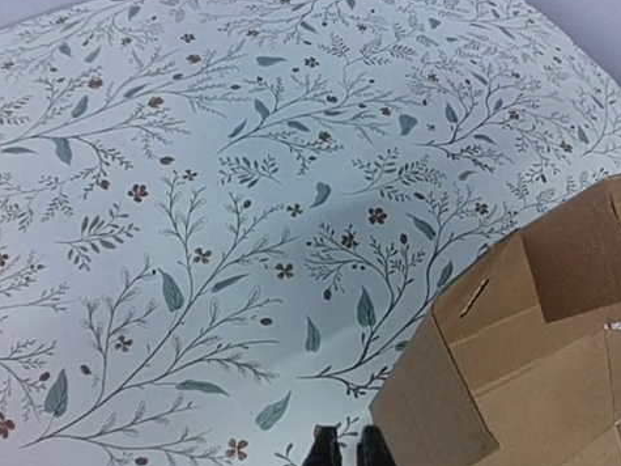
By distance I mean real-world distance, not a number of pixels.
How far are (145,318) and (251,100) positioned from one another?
231 millimetres

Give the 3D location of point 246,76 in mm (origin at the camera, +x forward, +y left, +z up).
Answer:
(433, 67, 158)

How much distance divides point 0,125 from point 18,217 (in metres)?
0.120

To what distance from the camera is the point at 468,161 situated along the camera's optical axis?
0.419m

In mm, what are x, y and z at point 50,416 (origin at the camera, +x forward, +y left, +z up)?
(247, 175, -122)

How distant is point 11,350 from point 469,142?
0.453 m

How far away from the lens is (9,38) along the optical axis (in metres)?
0.422

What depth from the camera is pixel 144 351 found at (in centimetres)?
28.3

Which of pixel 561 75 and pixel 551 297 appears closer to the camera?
pixel 551 297

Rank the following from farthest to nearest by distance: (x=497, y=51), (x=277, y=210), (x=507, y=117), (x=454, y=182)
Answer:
(x=497, y=51), (x=507, y=117), (x=454, y=182), (x=277, y=210)

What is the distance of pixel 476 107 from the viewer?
18.35 inches

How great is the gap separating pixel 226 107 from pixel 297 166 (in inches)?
3.73

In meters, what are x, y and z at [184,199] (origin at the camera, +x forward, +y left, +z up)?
(0.348, 0.101, 0.026)

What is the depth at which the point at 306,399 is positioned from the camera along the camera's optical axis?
11.15 inches

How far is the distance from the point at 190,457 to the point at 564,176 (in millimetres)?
450

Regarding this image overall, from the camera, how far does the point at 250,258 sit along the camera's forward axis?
0.332 metres

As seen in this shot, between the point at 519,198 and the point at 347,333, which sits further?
the point at 519,198

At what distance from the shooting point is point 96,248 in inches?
12.38

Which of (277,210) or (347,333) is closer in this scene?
(347,333)

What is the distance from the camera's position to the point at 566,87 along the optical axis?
535mm

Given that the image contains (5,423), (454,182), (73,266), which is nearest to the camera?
(5,423)

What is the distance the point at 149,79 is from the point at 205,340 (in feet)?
0.889

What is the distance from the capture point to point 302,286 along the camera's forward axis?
32.6 centimetres
